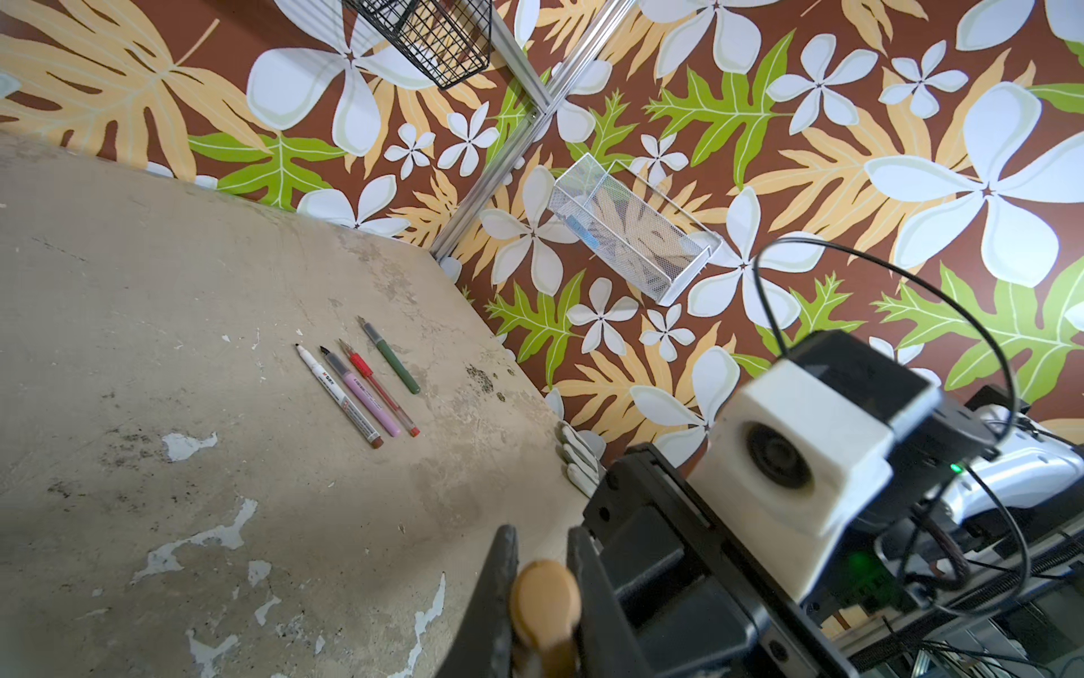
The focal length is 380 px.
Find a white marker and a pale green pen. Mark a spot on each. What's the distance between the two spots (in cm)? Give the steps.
White marker: pixel (322, 375), depth ≈ 37.9 cm
Pale green pen: pixel (370, 330), depth ≈ 48.6 cm
Gap in the image plane ≈ 4.3 cm
Depth gap = 48.6 - 37.9 = 10.7 cm
Straight-line distance = sqrt(gap in the image plane^2 + depth gap^2) = sqrt(4.3^2 + 10.7^2) = 11.5 cm
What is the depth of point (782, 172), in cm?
63.9
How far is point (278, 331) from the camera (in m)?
0.389
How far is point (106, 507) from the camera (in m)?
0.215
